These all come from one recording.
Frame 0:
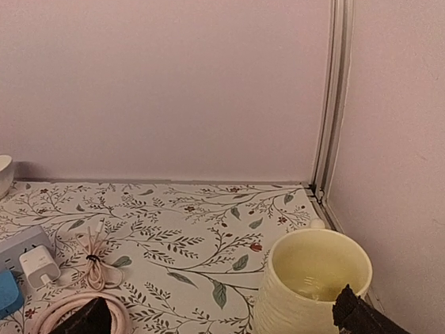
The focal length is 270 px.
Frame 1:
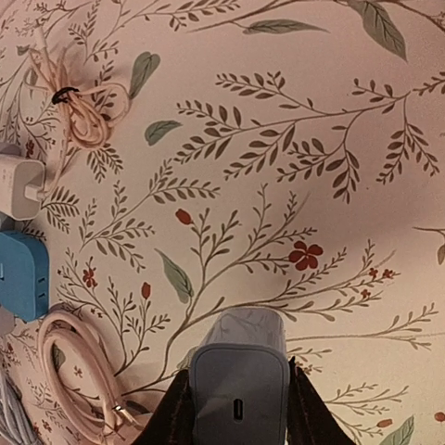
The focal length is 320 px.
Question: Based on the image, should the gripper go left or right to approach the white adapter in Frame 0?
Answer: left

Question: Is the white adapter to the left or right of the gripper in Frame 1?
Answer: left

